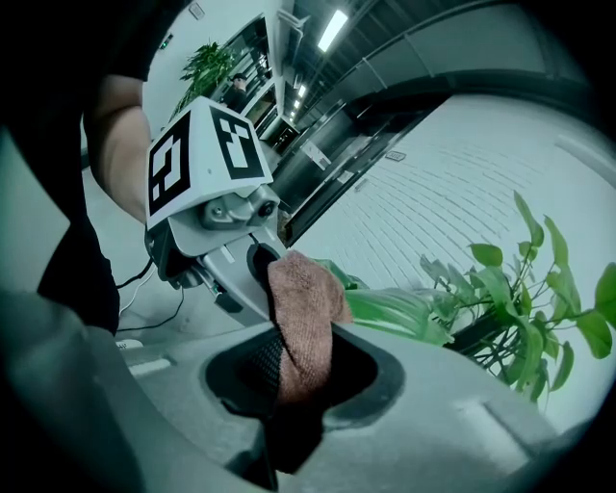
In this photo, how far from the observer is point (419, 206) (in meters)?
0.81

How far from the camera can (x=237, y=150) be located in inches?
3.13

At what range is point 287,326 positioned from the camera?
75mm

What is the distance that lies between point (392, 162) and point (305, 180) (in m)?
2.12

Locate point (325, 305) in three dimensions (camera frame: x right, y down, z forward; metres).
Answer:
(0.010, 0.037, 0.086)

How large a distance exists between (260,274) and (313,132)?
325.8 centimetres

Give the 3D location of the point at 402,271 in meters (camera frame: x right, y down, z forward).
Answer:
(0.531, 0.144, 0.733)

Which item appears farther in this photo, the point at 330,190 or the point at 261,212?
the point at 330,190

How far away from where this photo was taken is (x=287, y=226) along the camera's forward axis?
265.7 centimetres

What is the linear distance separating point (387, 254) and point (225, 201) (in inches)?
37.48

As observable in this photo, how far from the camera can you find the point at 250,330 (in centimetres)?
7.9

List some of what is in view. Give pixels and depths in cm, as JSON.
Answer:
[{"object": "brown cloth", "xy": [303, 299], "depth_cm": 8.6}]

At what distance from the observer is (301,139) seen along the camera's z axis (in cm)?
252.0

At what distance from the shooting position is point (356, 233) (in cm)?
114.0

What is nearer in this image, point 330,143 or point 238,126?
point 238,126

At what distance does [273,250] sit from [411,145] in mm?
1692

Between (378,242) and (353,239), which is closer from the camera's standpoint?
(378,242)

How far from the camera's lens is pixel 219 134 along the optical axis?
63 mm
